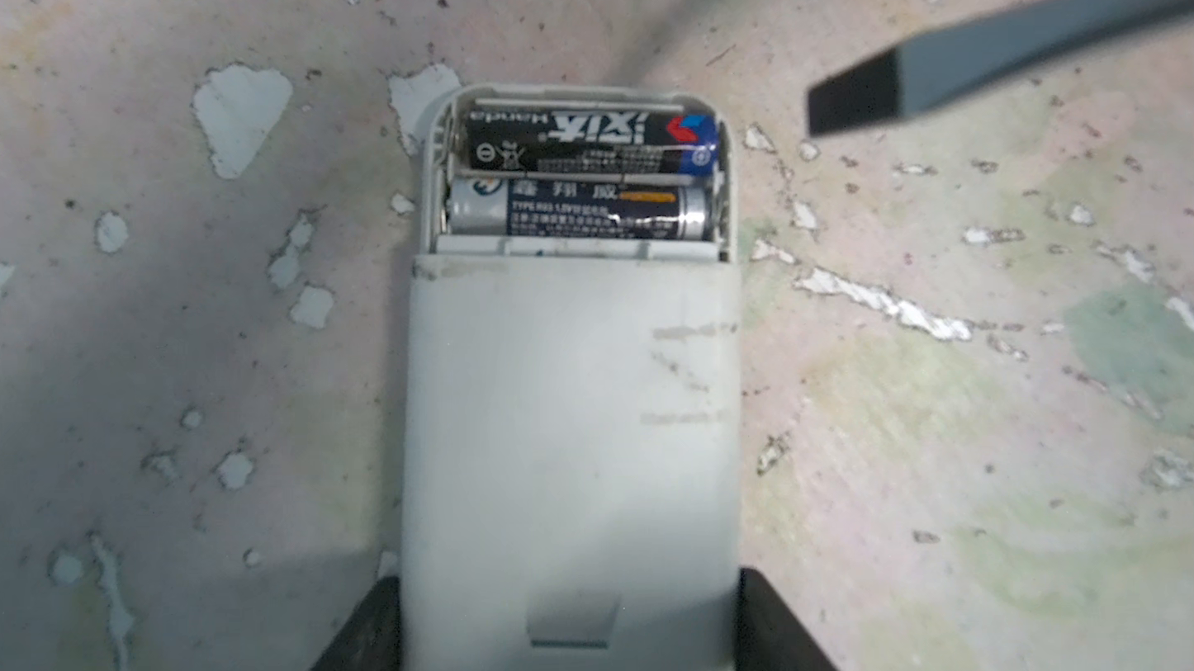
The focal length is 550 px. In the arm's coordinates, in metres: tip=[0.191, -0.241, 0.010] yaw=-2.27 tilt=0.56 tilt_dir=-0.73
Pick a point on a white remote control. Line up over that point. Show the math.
White remote control: pixel (570, 421)
Spot straight below the gripper: (559, 598)
Gap right in the image ≈ 0.001 m
Gap up in the image ≈ 0.028 m
Image right, in the arm's axes = (cos(yaw), sin(yaw)) = (cos(-2.27), sin(-2.27)) = (-0.644, -0.765)
Image up, in the arm's axes = (-sin(yaw), cos(yaw)) = (0.765, -0.644)
Move = gap right · image right + gap up · image up = 0.001 · (-0.644, -0.765) + 0.028 · (0.765, -0.644) = (0.021, -0.019) m
Target = tip + move = (0.191, -0.241) + (0.021, -0.019) = (0.212, -0.260) m
Length of the move = √(0.021² + (-0.019)²) = 0.028 m
Already lined up (within 0.02 m)? 0.028 ≥ 0.02, so no
